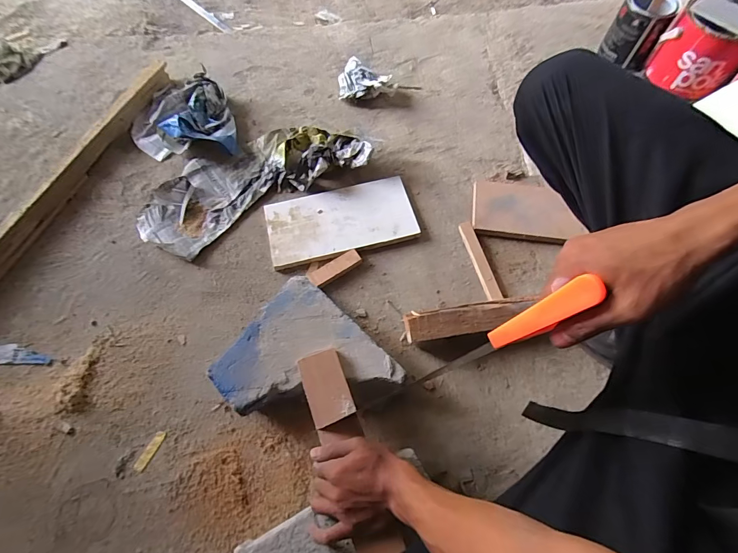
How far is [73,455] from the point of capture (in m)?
0.557

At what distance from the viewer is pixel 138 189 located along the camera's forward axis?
0.750 m

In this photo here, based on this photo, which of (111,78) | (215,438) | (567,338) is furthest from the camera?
(111,78)

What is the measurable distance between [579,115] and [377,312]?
0.400m

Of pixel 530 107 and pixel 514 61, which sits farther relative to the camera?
pixel 514 61

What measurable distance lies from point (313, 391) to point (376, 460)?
0.120 m

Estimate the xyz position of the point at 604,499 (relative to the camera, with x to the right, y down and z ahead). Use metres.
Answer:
(0.195, 0.185, 0.312)

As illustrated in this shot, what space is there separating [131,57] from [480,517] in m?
1.149

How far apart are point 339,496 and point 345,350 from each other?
0.184 m

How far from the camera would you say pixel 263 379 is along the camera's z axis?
20.68 inches

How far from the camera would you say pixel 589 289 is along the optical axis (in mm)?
267

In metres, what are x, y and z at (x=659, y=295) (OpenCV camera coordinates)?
(0.193, 0.013, 0.251)

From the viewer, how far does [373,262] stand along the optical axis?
685mm

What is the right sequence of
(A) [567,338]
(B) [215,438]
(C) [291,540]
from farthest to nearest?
(B) [215,438] > (C) [291,540] > (A) [567,338]

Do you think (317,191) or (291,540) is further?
(317,191)

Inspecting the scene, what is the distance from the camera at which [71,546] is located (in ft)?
1.677

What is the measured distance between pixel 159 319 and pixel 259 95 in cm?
53.9

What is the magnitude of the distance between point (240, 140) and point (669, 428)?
32.18 inches

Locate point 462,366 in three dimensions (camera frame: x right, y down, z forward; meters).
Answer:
(0.151, 0.146, 0.607)

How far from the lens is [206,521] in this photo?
0.520 metres

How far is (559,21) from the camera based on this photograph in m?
0.971

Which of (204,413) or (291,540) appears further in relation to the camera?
(204,413)

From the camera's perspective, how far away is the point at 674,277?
250 millimetres
